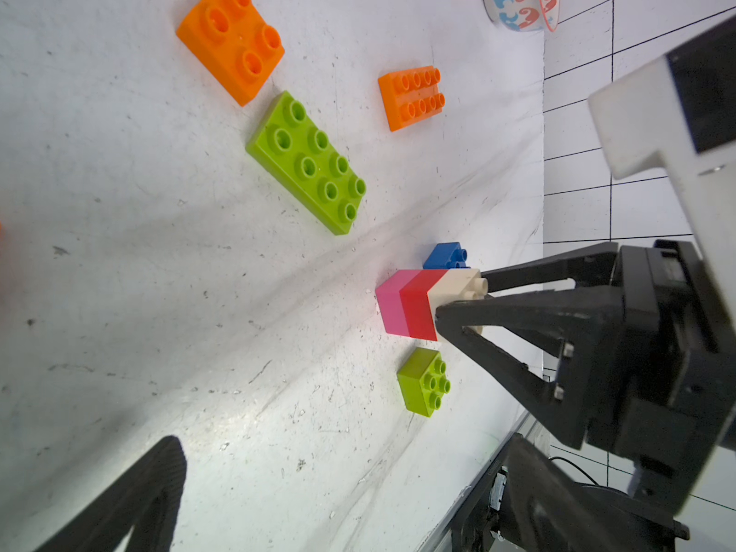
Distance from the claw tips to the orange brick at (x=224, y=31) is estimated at 14.6 centimetres.
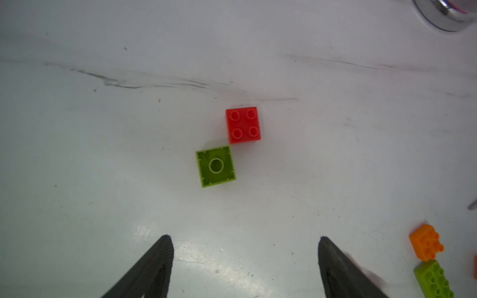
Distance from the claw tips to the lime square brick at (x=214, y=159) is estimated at 8.0 centimetres.
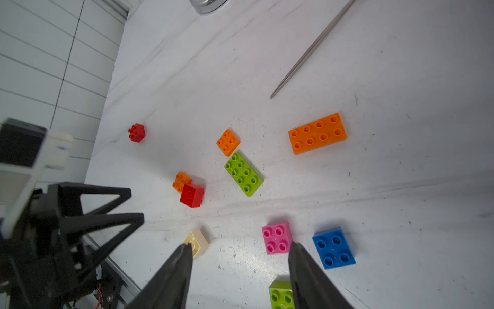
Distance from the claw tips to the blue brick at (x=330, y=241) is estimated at 13.8 centimetres.
